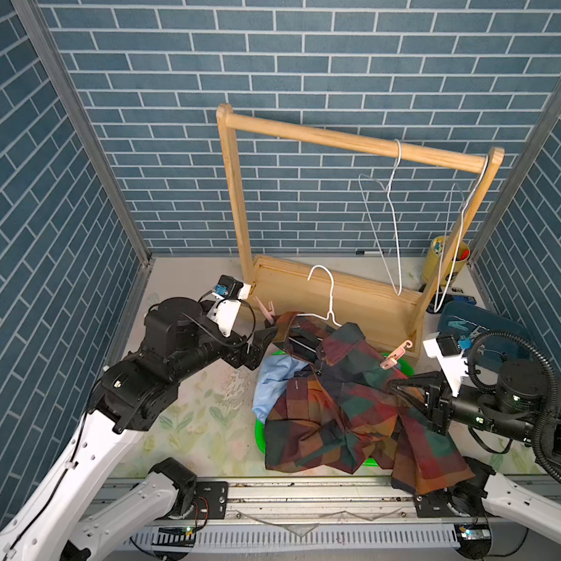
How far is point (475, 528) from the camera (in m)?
0.744
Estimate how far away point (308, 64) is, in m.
0.799
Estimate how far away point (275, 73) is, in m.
0.814
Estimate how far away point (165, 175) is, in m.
1.031
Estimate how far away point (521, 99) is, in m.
0.862
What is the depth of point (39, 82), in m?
0.768
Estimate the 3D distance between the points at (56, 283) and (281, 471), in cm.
66.0
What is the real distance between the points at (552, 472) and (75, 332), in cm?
99.8
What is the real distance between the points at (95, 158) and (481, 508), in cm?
122.8
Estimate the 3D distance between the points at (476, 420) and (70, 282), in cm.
92.4
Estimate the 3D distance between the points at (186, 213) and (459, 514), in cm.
109.1
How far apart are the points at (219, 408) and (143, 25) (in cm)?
89.8
